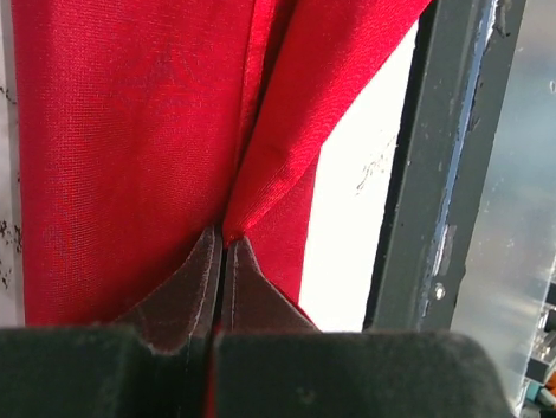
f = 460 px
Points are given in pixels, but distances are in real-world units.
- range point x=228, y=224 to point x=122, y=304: 1.5 in
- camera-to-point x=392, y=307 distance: 11.2 in
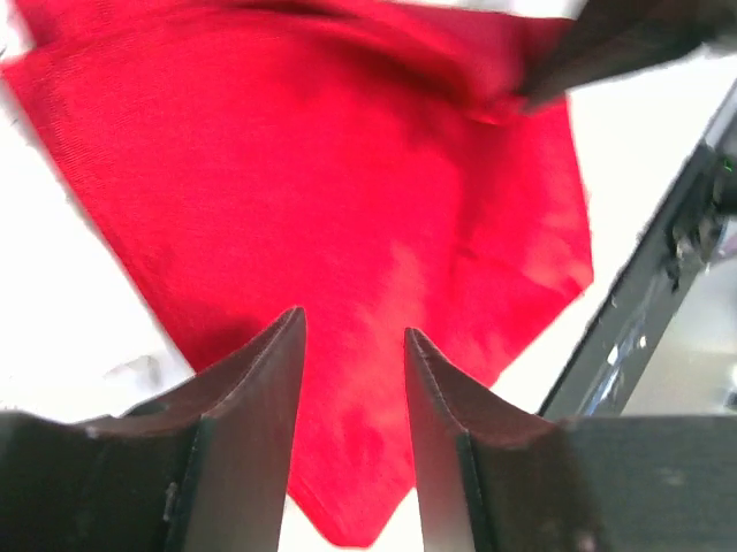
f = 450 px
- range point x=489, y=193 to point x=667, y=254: 11.3 in
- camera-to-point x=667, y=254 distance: 16.7 in
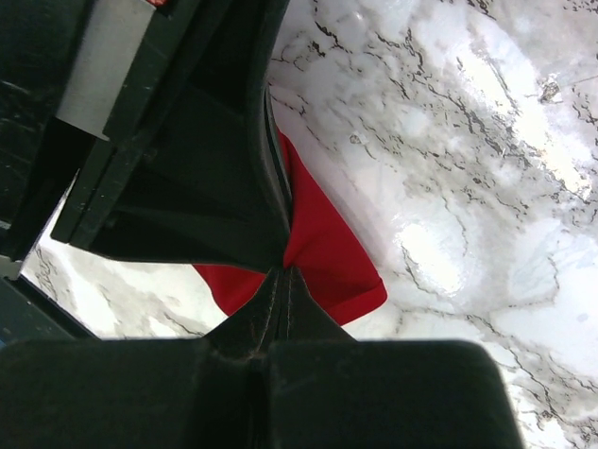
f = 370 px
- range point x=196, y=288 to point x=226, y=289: 1.5 in
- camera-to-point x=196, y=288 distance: 8.2 in
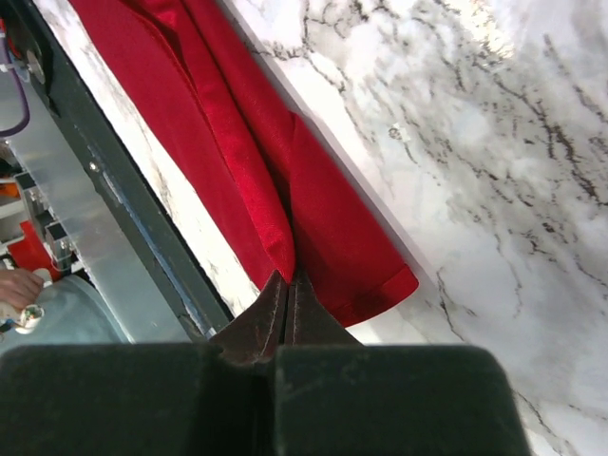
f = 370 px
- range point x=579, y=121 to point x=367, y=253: 3.0 in
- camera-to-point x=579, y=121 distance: 3.3 in
